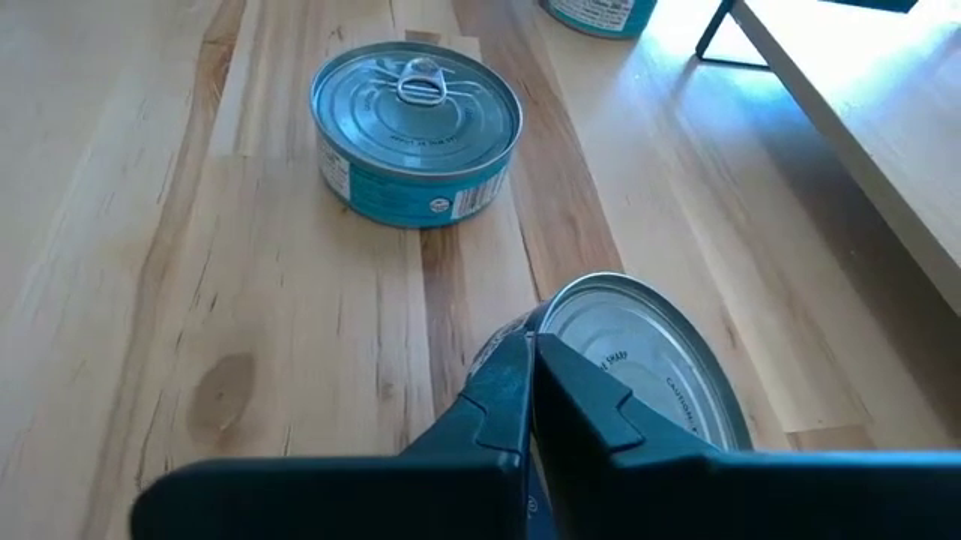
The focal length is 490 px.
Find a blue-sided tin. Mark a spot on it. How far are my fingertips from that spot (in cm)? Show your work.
Where the fingertips would meet: pixel (538, 354), depth ≈ 10.9 cm
Blue-sided tin: pixel (415, 110), depth ≈ 20.3 cm
Ahead = object depth - fingertip depth = 20.3 - 10.9 = 9.4 cm
Right of the fingertips ≈ -4.2 cm
Down from the fingertips ≈ -8.5 cm
Total distance = sqrt(ahead^2 + right^2 + down^2) = sqrt(9.4^2 + (-4.2)^2 + (-8.5)^2) = 13.4 cm
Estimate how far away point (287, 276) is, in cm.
18.0
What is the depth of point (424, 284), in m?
0.191
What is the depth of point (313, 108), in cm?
18.4
